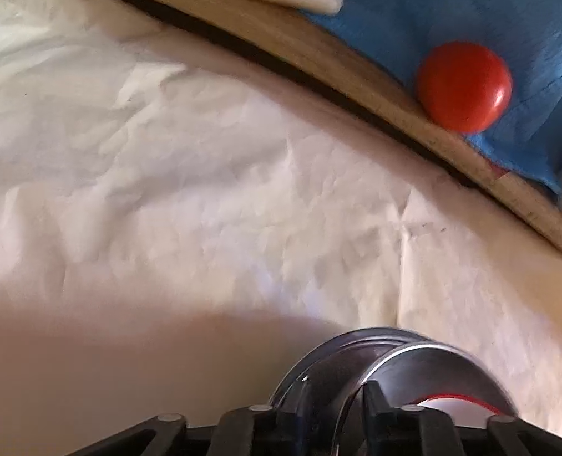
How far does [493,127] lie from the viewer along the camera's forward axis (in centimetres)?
31.3

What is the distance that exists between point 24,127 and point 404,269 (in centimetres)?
26.5

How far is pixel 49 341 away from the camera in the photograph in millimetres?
154

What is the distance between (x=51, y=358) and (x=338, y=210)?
0.660 ft

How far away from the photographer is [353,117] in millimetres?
323

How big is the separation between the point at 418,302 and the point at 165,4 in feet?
0.96

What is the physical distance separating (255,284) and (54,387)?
116 millimetres

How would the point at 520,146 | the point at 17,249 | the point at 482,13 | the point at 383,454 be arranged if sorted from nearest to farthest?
the point at 383,454, the point at 17,249, the point at 482,13, the point at 520,146

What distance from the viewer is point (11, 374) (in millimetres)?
139

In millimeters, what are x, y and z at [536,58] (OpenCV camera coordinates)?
(190, -142, 260)

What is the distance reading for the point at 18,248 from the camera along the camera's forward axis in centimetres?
16.8

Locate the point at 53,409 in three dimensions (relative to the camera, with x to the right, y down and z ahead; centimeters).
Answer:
(-9.7, 6.9, 14.0)

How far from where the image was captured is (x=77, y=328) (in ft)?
0.54

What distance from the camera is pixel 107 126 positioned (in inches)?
9.36

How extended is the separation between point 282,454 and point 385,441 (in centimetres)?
2.7

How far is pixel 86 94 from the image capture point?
24.4cm

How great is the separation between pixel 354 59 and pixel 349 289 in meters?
0.17

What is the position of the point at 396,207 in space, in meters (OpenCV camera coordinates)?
(0.089, -0.017, 0.312)

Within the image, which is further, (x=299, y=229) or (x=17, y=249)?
(x=299, y=229)

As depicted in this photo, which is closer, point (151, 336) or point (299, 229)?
point (151, 336)

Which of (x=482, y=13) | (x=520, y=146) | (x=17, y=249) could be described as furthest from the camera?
(x=520, y=146)

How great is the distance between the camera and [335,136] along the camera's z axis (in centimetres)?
31.5

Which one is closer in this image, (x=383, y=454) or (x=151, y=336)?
(x=383, y=454)
